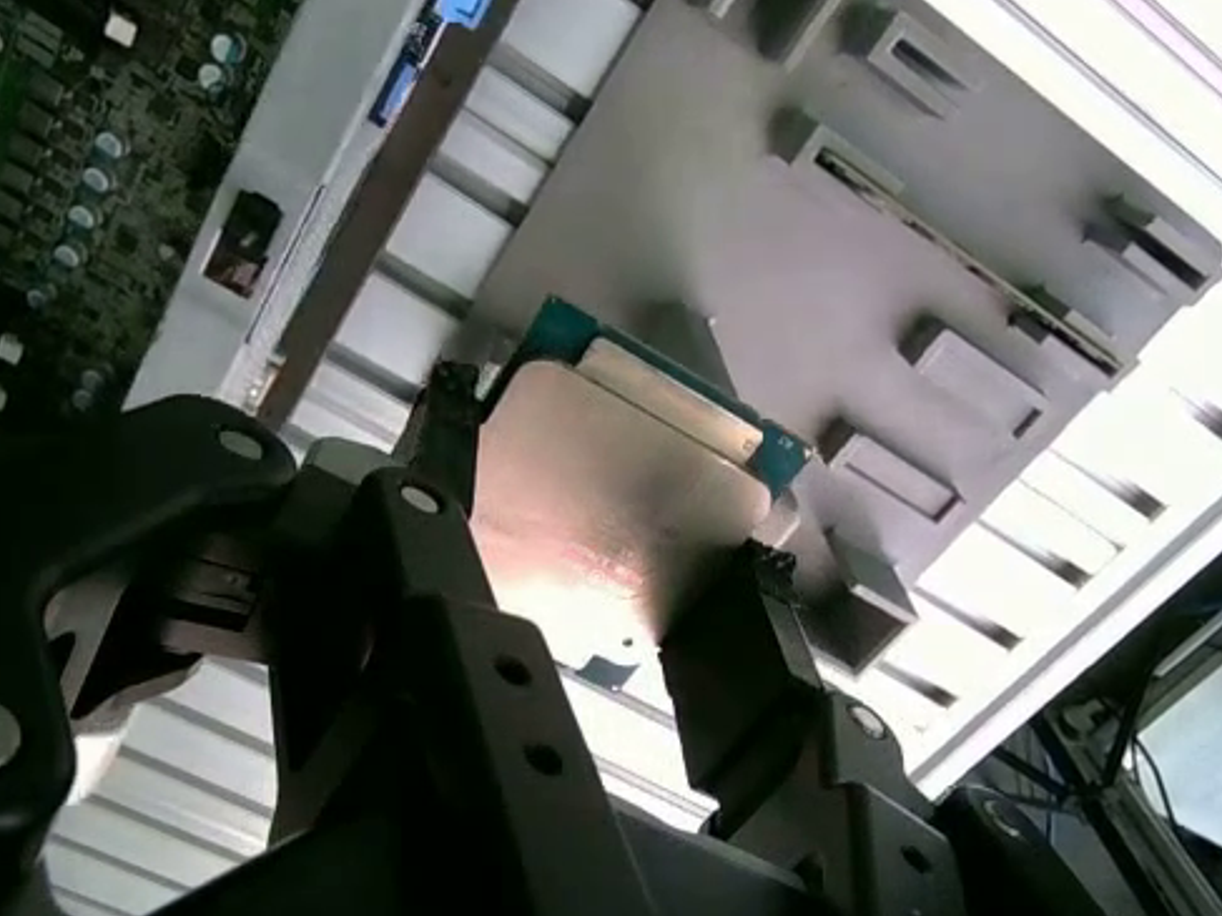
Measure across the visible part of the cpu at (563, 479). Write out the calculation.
Physical size ≈ 4.1 cm
Opposite edges: (480, 428), (715, 573)
Size in the image = √((715 − 480)² + (573 − 428)²) = 276 px
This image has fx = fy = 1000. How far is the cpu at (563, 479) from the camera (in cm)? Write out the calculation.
Depth = focal length × physical size / size in the image = 1000 × 4.1 / 276 = 14.9 cm
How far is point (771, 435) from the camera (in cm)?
14.1
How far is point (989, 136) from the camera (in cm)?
32.7
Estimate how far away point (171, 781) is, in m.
0.501
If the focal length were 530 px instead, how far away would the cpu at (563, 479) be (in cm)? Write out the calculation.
Depth = focal length × physical size / size in the image = 530 × 4.1 / 276 = 7.9 cm
